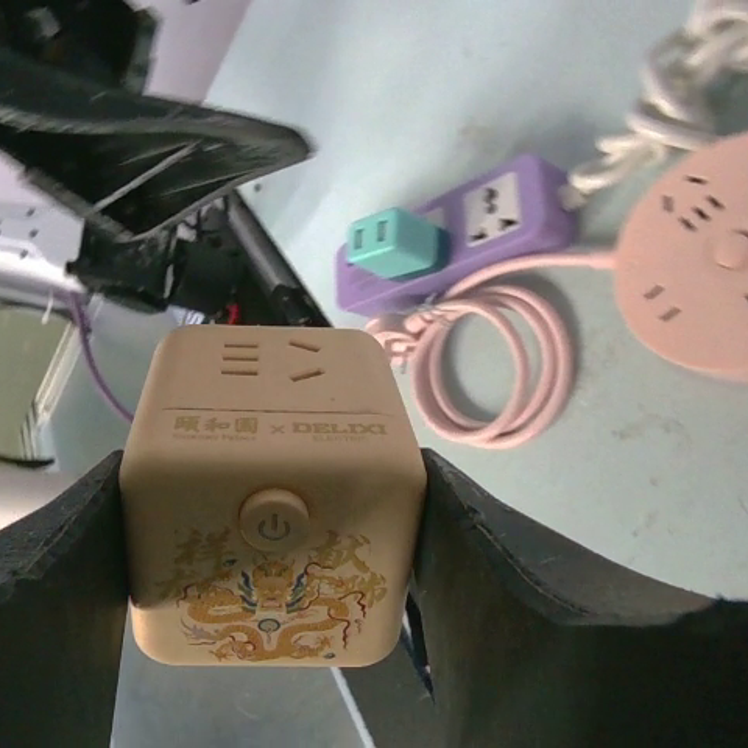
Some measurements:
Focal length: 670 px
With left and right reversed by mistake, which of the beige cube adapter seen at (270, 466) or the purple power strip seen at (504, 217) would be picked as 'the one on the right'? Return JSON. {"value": "the beige cube adapter"}
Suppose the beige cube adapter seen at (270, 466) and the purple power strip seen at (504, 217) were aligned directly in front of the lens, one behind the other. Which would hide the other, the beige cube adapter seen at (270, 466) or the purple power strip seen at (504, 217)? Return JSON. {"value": "the beige cube adapter"}
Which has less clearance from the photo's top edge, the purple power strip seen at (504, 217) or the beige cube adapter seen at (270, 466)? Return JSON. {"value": "the purple power strip"}
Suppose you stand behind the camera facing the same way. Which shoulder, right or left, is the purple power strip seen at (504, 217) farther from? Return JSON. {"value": "left"}
